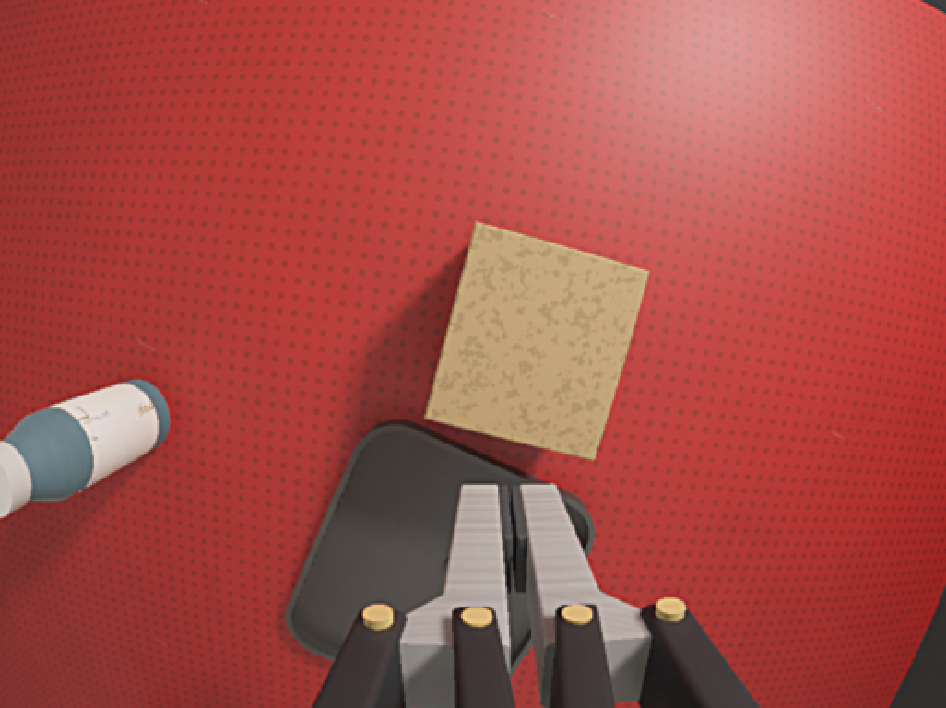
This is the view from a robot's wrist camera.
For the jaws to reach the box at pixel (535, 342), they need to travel 0.6 inches right, 1.0 inches up and 3.7 inches forward.
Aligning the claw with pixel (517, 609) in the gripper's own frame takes 0.6 inches right and 5.7 inches down.
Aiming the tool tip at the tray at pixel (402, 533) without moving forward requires 2.0 inches left and 3.7 inches down.
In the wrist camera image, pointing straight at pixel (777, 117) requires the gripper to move up.
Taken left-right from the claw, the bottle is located 7.5 inches left.
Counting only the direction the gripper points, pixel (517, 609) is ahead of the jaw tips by 6.1 inches.
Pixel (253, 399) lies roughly 8.4 inches from the fingertips.
